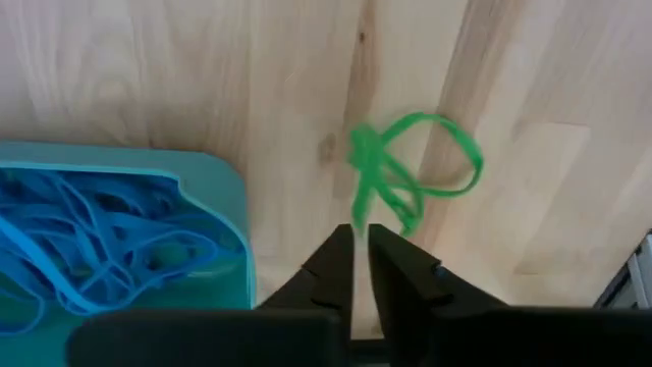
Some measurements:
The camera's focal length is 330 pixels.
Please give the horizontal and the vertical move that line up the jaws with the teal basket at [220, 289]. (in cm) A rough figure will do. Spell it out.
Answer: seven centimetres left, six centimetres down
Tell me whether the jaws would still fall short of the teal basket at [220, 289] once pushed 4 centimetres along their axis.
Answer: yes
